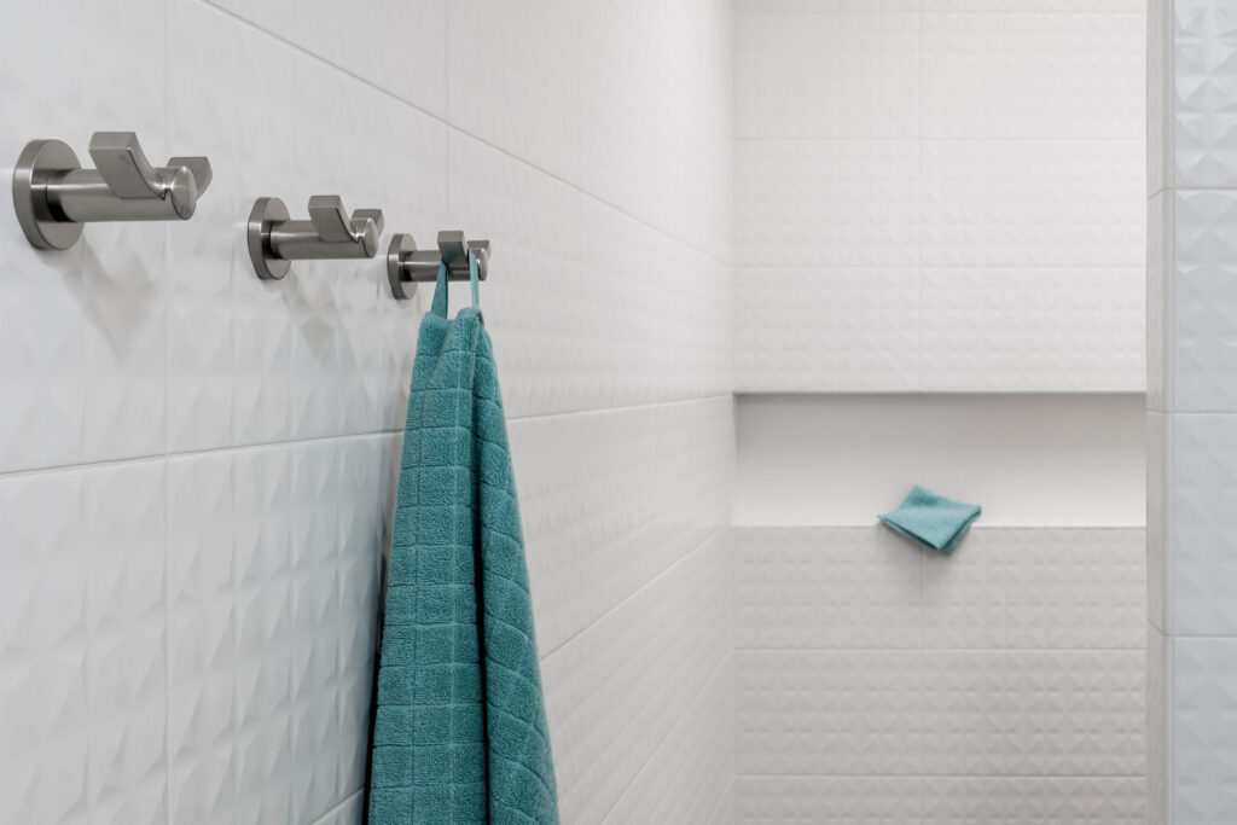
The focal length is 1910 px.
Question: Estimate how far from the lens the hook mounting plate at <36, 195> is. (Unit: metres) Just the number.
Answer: 0.873

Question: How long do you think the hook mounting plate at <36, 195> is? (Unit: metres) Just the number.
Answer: 0.050

